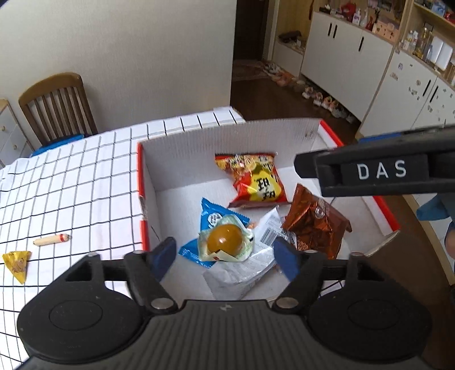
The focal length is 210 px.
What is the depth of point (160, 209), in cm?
31.8
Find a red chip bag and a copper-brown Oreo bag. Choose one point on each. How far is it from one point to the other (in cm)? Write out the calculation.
Red chip bag: pixel (258, 185), depth ≈ 28.1 cm
Copper-brown Oreo bag: pixel (318, 226), depth ≈ 23.0 cm
Difference in the image plane ≈ 8.1 cm
Depth difference = 28.1 - 23.0 = 5.1 cm
Straight-line distance = √(difference in the image plane² + depth difference²) = √(8.1² + 5.1²) = 9.6 cm
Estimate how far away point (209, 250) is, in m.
0.235
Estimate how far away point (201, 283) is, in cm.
25.6
